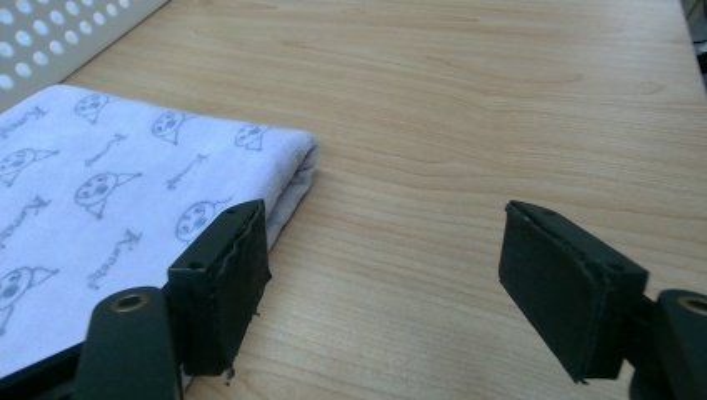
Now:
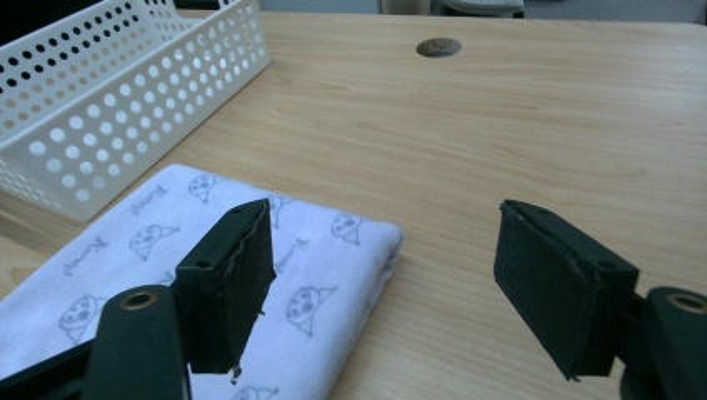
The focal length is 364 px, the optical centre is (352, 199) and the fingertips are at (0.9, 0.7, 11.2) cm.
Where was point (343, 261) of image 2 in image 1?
[242, 169]
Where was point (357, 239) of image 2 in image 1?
[260, 145]
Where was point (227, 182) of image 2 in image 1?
[122, 101]
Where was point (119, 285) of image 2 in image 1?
out of view
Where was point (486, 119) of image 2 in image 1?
[422, 32]
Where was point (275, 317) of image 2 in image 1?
[162, 235]
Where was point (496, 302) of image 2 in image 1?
[420, 212]
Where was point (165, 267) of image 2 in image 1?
[34, 192]
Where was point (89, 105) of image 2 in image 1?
out of view
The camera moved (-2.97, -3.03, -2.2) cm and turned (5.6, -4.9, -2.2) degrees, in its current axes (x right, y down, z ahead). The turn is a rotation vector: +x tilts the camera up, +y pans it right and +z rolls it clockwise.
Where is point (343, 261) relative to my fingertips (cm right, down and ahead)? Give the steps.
Match in image 1: (242, 169)
Lens distortion: small
Without the rotation = (242, 169) rotated by (-5.6, 4.9, 2.2) degrees = (276, 201)
Shift in x = 276 - 343 = -67 px
Pixels from centre = 276 - 352 = -76 px
Depth = (focal length * move right - pixels from centre * move ahead) / shift = (364 * (-2.97) - (-76) * (-2.2)) / (-67) = (-1081.08 - 167.2) / (-67) = -1248.28 / (-67) = 18.6 cm
Right of the camera = (x - centre x) * depth / focal length = (343 - 352) * 18.6 / 364 = -0.5 cm
Down from the camera = (y - centre y) * depth / focal length = (261 - 199) * 18.6 / 364 = 3.2 cm
From the fingertips = (right, down, depth) - fingertips = (-0.5, 3.2, 18.6) - (0.9, 0.7, 11.2) = (-1.4, 2.5, 7.4) cm
Between the fingers? no
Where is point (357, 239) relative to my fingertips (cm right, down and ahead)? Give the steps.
Match in image 1: (260, 145)
Lens distortion: small
Without the rotation = (260, 145) rotated by (-5.6, 4.9, 2.2) degrees = (295, 179)
Shift in x = 295 - 357 = -62 px
Pixels from centre = 295 - 352 = -57 px
Depth = (focal length * move right - pixels from centre * move ahead) / shift = (364 * (-2.97) - (-57) * (-2.2)) / (-62) = (-1081.08 - 125.4) / (-62) = -1206.48 / (-62) = 19.5 cm
Right of the camera = (x - centre x) * depth / focal length = (357 - 352) * 19.5 / 364 = 0.3 cm
Down from the camera = (y - centre y) * depth / focal length = (239 - 199) * 19.5 / 364 = 2.1 cm
From the fingertips = (right, down, depth) - fingertips = (0.3, 2.1, 19.5) - (0.9, 0.7, 11.2) = (-0.6, 1.4, 8.3) cm
Between the fingers? no
